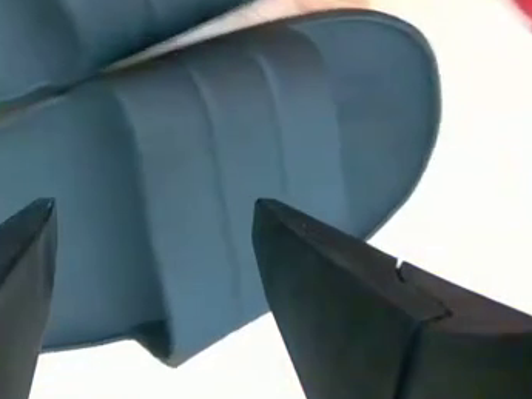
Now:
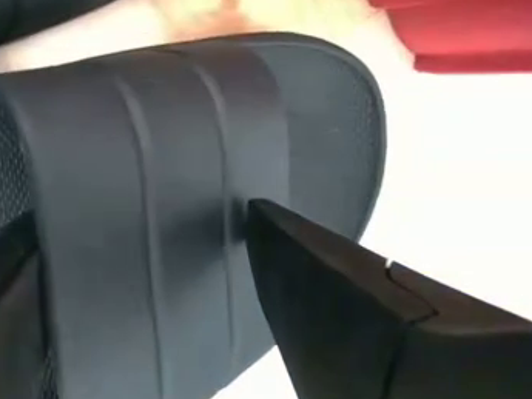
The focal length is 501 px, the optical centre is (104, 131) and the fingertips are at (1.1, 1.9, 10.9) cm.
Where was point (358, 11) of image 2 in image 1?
out of view
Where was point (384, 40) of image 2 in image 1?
[505, 9]
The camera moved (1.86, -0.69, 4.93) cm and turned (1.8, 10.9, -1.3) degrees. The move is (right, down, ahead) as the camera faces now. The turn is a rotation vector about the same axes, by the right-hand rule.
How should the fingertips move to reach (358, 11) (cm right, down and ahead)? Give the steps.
Match in image 1: out of view, so can't triangulate
Estimated depth ~ 16.1 cm
Right of the camera = (x - centre x) * depth / focal length = (358 - 104) * 16.1 / 501 = 8.2 cm
Down from the camera = (y - centre y) * depth / focal length = (11 - 131) * 16.1 / 501 = -3.9 cm
From the fingertips = (right, down, depth) - fingertips = (8.2, -3.9, 16.1) - (1.1, 1.9, 10.9) = (7.1, -5.8, 5.2) cm
Between the fingers? no
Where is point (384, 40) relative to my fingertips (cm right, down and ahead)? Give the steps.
Match in image 1: (505, 9)
Lens distortion: small, but the shift is too small to rely on once the turn is undone
Estimated depth ~ 16.6 cm
Right of the camera = (x - centre x) * depth / focal length = (384 - 104) * 16.6 / 501 = 9.3 cm
Down from the camera = (y - centre y) * depth / focal length = (40 - 131) * 16.6 / 501 = -3.0 cm
From the fingertips = (right, down, depth) - fingertips = (9.3, -3.0, 16.6) - (1.1, 1.9, 10.9) = (8.2, -4.9, 5.7) cm
Between the fingers? no
